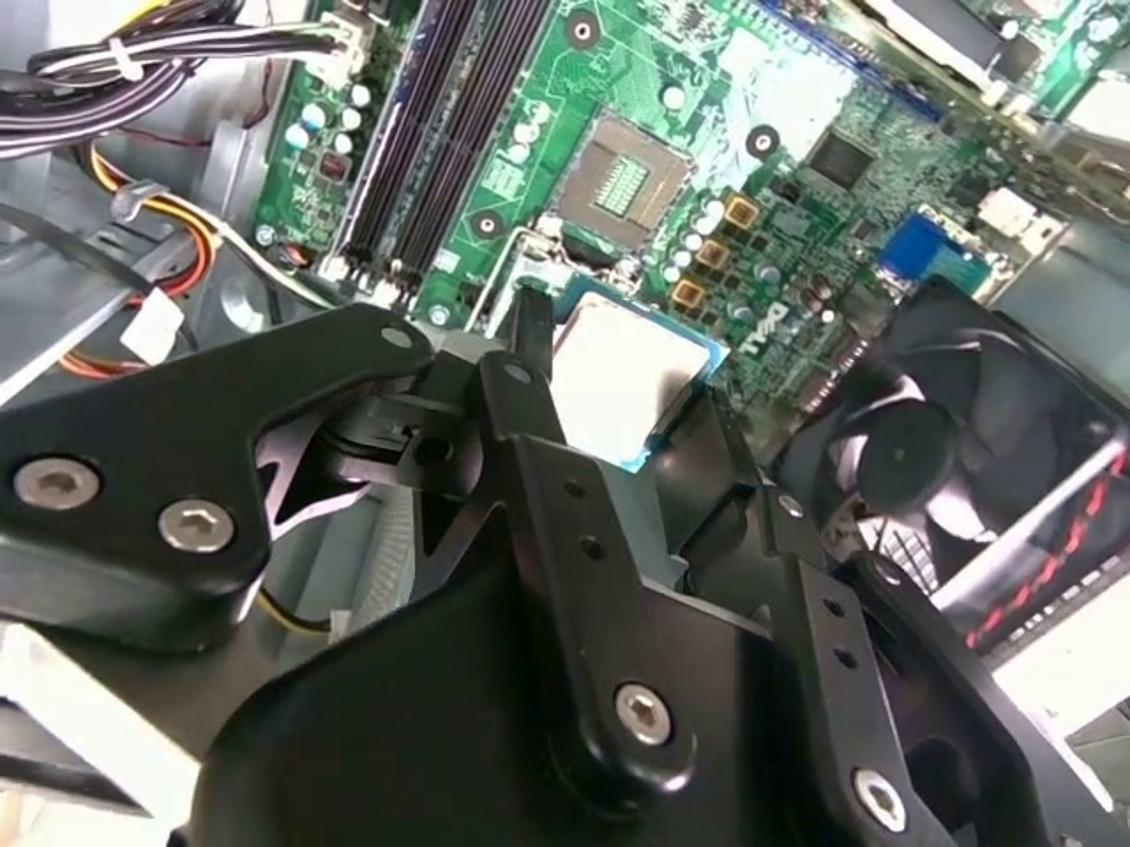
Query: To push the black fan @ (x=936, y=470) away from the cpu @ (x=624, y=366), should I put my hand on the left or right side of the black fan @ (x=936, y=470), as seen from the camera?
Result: Left
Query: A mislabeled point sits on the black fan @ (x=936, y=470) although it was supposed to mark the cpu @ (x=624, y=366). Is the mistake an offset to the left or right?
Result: Right
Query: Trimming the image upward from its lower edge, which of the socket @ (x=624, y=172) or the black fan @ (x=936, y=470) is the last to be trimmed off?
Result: The socket
